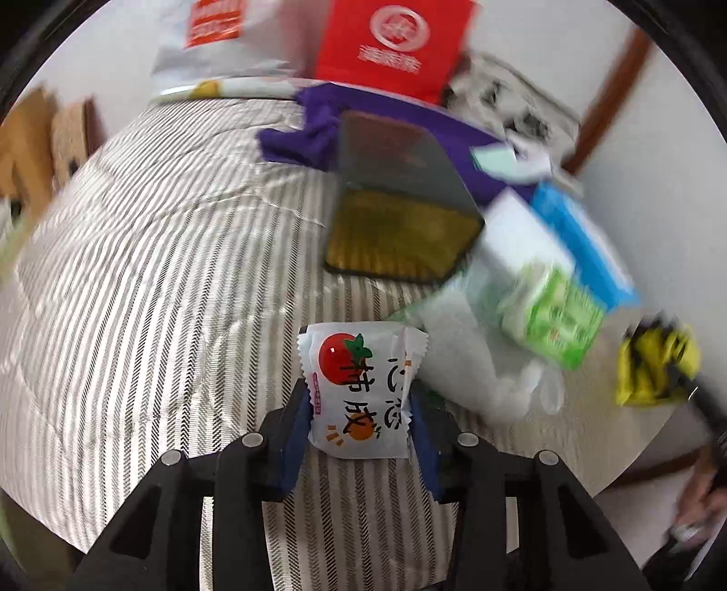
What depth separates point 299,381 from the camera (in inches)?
4.58

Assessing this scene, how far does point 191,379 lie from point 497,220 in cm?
20.6

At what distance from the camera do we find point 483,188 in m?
0.24

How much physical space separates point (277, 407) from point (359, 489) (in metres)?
0.05

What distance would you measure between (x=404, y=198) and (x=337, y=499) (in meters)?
0.14

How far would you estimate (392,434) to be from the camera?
111 millimetres

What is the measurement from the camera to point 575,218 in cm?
20.7

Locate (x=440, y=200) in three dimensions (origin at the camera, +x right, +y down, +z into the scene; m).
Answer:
(0.039, -0.055, 0.122)

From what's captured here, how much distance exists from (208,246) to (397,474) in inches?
6.50

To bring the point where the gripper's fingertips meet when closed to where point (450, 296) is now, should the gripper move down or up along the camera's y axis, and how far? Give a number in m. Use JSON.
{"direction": "up", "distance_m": 0.045}

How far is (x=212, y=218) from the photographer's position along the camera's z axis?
16.4cm

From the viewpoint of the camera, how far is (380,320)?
0.510ft

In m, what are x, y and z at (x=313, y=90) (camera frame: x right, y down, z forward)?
(-0.061, -0.297, 0.278)

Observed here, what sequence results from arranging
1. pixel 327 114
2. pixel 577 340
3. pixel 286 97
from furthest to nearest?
pixel 286 97 > pixel 327 114 > pixel 577 340

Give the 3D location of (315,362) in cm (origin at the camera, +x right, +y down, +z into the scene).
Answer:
(-1.8, 1.9, 11.3)

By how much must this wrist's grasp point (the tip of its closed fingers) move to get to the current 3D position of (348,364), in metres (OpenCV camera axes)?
(-0.004, -0.015, -0.019)

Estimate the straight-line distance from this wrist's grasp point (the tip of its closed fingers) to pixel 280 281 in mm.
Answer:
72

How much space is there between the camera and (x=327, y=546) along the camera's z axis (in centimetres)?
8.9

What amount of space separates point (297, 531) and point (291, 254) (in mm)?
148

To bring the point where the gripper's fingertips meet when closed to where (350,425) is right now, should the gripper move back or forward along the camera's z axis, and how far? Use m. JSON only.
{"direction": "back", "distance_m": 0.021}

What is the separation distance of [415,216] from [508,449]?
0.14 m

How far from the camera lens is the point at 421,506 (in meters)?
0.11

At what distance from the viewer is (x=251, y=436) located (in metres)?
0.08

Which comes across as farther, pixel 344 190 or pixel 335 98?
pixel 335 98

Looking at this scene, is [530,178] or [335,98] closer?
[335,98]

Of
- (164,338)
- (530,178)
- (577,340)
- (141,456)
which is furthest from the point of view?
(530,178)

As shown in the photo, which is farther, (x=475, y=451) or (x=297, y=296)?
(x=297, y=296)
